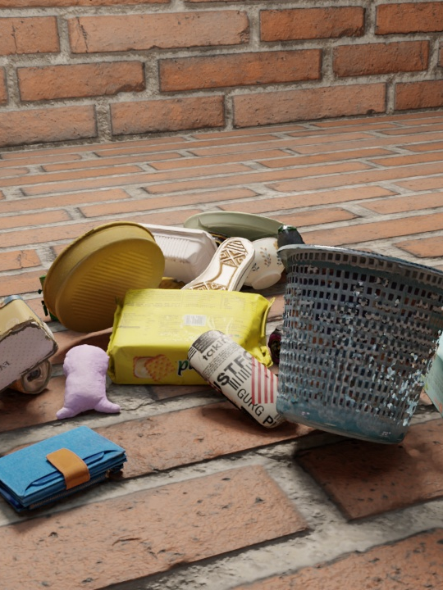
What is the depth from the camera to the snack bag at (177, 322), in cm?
108.9
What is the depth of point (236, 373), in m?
0.934
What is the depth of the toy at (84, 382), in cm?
100.8
